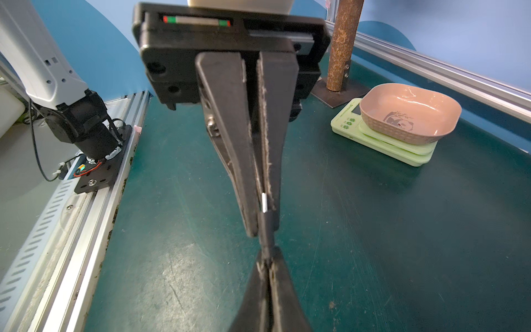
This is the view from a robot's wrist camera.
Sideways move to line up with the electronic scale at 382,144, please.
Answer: 21.6 cm to the right
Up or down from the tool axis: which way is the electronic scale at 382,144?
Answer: down
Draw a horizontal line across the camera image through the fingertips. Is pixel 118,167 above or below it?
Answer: above
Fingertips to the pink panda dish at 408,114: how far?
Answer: ~42.7 cm
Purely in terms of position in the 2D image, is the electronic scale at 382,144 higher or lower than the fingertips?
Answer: higher
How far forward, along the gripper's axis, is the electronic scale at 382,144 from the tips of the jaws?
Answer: ~26.1 cm
